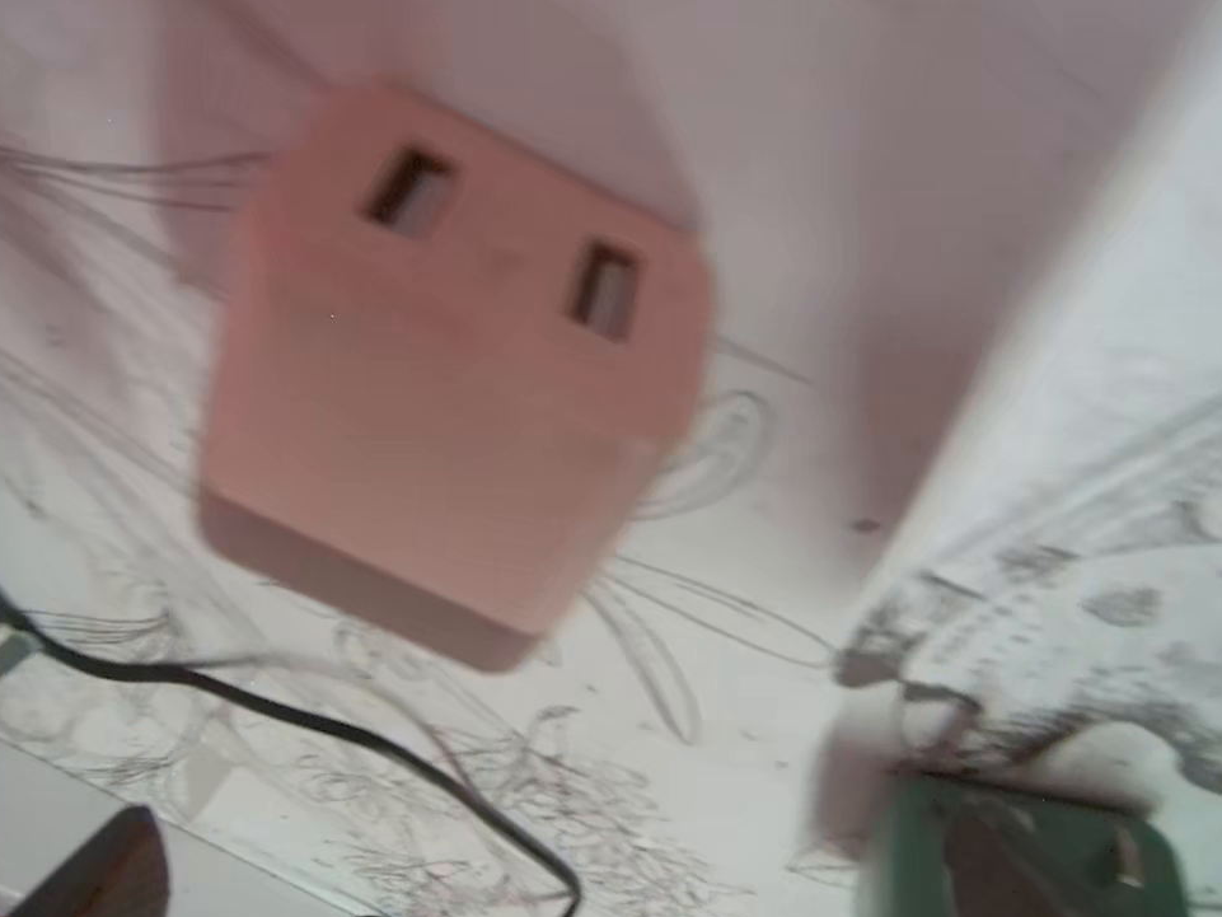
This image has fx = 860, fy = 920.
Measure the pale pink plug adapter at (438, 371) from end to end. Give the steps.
Real size ≈ 5.0 cm
Opposite edges: (329, 603), (540, 158)
Apparent size = √((540 − 329)² + (603 − 158)²) = 492 px
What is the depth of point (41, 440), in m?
0.140
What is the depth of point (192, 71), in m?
0.087
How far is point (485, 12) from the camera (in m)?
0.076
